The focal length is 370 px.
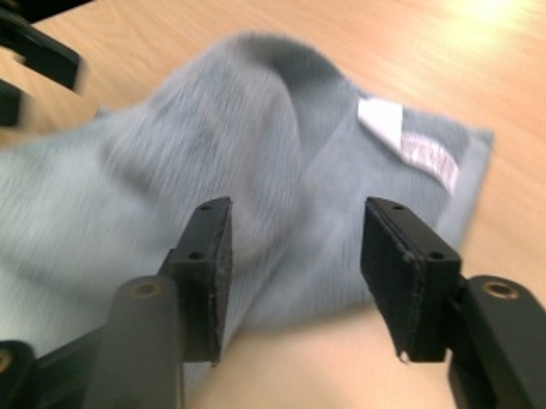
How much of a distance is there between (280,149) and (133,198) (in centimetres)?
9.1

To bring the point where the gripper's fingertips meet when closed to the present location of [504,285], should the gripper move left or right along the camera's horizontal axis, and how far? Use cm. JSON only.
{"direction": "right", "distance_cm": 3.7}

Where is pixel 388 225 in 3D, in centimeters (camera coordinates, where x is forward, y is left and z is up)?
(8.9, -2.7, -0.5)

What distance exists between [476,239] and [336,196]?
81 millimetres

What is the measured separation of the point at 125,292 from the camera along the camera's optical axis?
0.221ft

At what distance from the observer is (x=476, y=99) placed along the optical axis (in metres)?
0.279

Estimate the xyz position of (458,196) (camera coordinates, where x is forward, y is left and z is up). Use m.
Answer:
(0.222, -0.110, 0.005)

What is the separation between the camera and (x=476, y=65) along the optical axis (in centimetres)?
30.4

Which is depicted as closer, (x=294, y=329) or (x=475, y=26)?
(x=294, y=329)

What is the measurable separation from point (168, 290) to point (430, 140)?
0.225 m

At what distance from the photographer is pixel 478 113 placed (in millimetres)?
269

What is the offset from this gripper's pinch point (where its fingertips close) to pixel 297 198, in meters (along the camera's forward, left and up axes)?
(0.103, -0.008, 0.010)

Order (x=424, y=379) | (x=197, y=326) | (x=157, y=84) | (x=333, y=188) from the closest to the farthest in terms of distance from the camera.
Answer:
(x=197, y=326), (x=424, y=379), (x=333, y=188), (x=157, y=84)

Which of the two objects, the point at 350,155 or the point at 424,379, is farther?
the point at 350,155

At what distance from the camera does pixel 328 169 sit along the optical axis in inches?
9.45

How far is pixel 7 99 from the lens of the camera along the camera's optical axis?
0.582 feet

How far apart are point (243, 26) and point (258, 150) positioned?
0.679 ft

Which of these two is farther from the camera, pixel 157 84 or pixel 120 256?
pixel 157 84

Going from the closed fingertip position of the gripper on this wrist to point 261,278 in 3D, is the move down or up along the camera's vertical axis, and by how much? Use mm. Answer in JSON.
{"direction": "down", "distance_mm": 33}

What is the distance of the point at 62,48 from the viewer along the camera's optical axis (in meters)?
0.222

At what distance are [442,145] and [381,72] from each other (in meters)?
0.098

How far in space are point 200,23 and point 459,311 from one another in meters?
0.388

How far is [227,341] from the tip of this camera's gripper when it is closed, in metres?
0.099

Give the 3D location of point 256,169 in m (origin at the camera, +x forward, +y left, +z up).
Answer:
(0.220, 0.010, 0.021)

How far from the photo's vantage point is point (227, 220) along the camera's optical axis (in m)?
0.100

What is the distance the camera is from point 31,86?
33.9cm

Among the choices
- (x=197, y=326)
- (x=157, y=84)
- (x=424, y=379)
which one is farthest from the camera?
(x=157, y=84)
